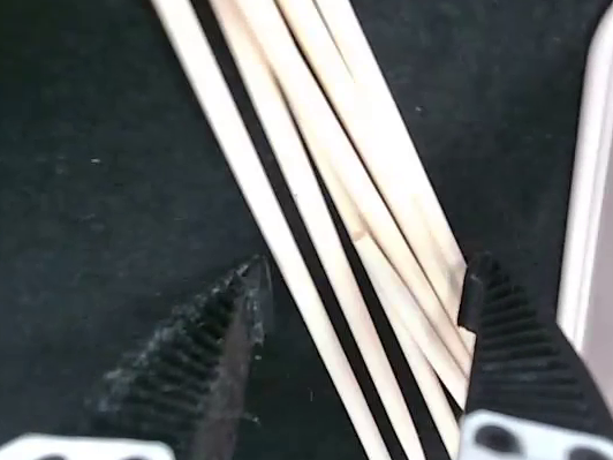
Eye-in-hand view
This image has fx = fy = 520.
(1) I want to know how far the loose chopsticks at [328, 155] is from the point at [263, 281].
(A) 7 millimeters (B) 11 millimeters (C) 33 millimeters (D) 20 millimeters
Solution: (C) 33 millimeters
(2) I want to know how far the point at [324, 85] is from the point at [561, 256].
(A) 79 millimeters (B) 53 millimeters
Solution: (A) 79 millimeters
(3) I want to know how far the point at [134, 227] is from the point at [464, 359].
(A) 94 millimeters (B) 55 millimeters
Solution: (A) 94 millimeters
